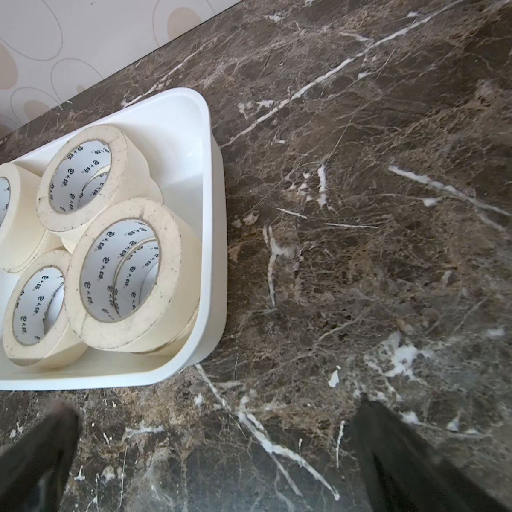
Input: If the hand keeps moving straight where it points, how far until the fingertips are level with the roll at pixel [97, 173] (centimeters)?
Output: 27.0
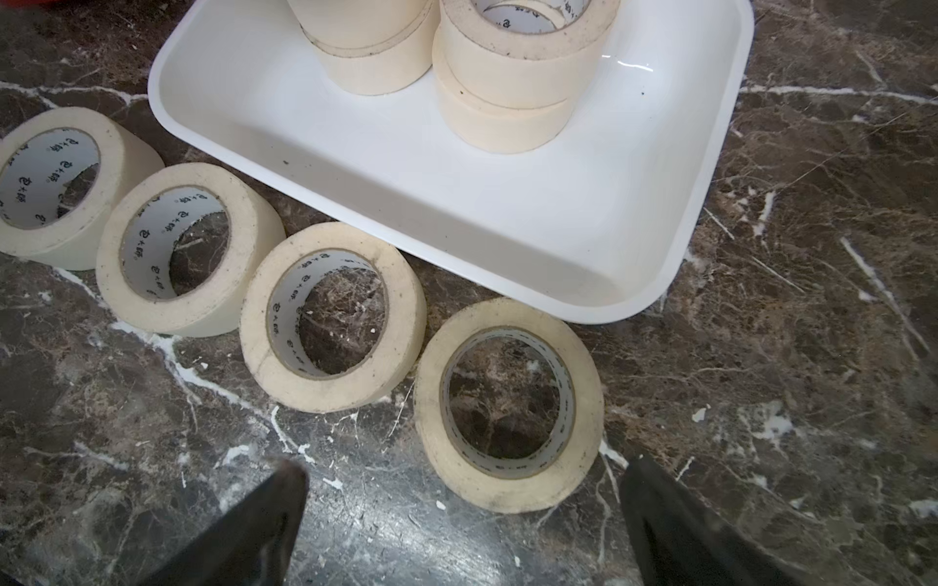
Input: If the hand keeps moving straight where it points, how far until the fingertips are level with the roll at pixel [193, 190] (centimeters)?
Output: 18.2
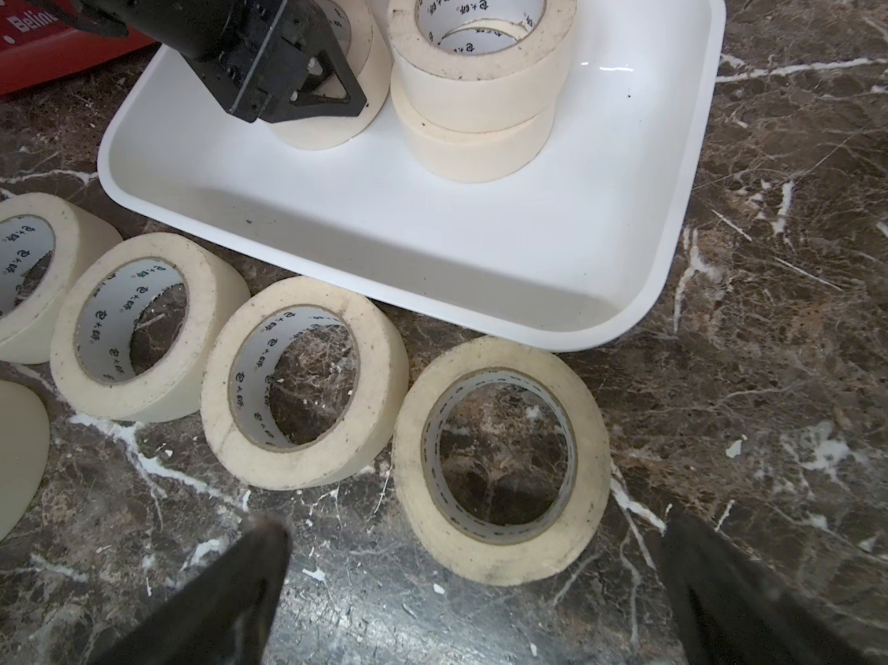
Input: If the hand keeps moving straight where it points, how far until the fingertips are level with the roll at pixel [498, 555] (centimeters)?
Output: 5.6
